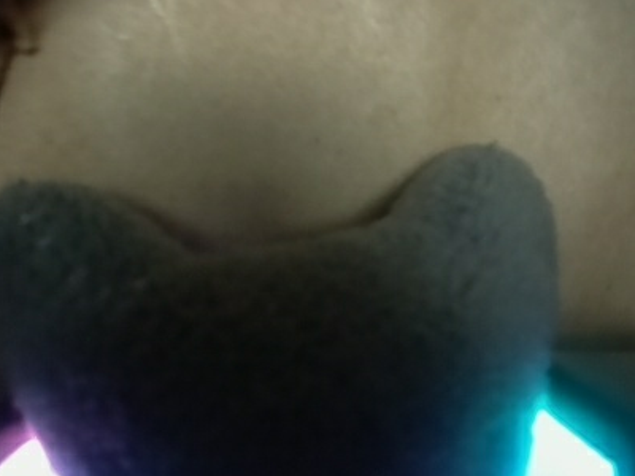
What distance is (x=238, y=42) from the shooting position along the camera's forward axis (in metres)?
0.066

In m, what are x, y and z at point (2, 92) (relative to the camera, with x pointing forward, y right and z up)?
(0.063, -0.041, 0.019)

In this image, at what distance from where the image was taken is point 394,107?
0.070 metres

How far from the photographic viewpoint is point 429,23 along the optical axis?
0.225 feet

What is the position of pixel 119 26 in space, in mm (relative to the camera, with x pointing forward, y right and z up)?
(63, -25, 27)

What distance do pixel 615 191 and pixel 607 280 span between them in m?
0.013

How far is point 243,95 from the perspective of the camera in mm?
67

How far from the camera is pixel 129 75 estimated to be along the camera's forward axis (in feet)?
0.213

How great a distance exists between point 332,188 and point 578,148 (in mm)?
36

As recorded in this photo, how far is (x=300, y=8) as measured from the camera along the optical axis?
6.6cm

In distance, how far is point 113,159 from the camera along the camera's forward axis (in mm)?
66

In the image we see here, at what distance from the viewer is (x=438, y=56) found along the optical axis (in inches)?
2.76

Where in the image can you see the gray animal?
(280, 357)
